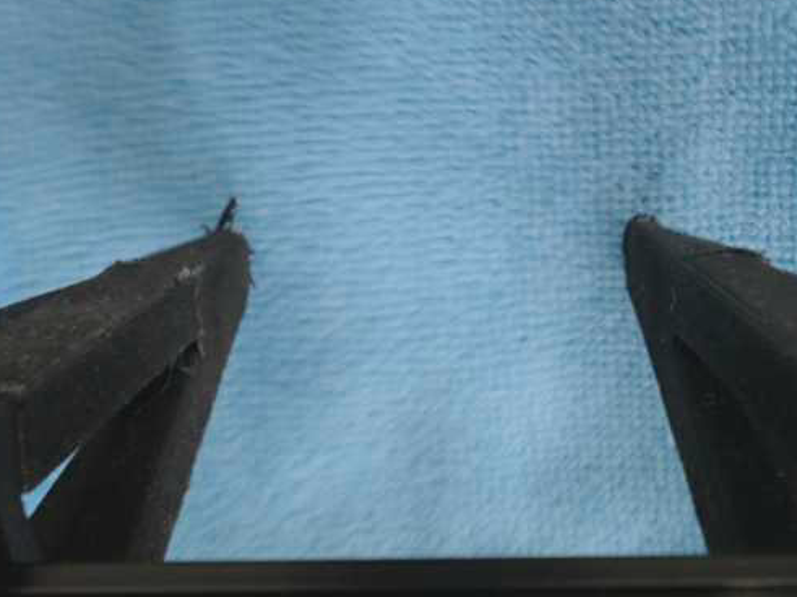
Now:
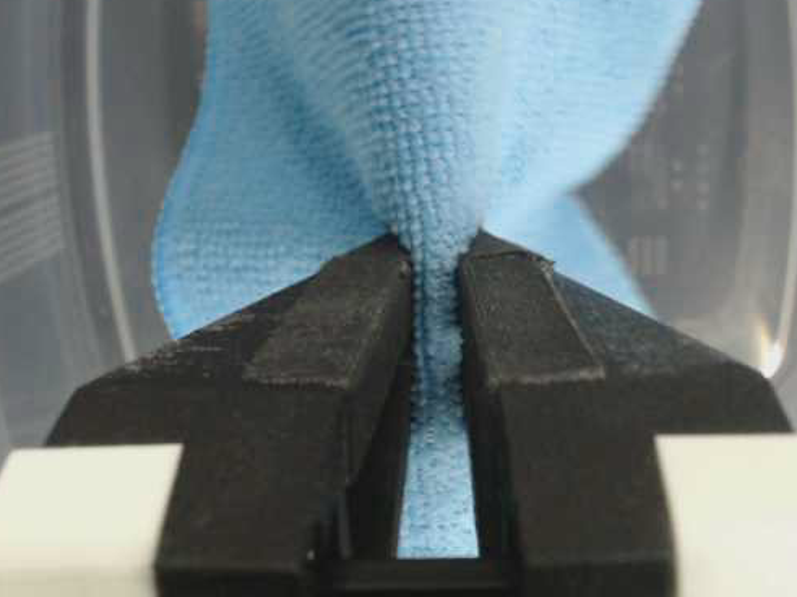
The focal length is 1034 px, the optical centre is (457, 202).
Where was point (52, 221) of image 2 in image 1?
out of view
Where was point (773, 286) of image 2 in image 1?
out of view
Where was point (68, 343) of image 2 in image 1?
out of view
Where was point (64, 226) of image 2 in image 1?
out of view
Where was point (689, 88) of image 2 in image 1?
out of view
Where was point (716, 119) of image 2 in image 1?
out of view
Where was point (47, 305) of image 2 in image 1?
out of view
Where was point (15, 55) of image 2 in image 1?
out of view
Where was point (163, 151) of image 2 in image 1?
out of view
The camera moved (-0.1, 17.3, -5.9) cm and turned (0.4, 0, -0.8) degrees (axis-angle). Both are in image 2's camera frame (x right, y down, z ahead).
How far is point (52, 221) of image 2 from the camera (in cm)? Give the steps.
Match in image 1: out of view, so can't triangulate
Depth ~ 25.6 cm
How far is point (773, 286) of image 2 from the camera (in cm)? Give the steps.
Match in image 1: out of view, so can't triangulate
Depth ~ 25.5 cm
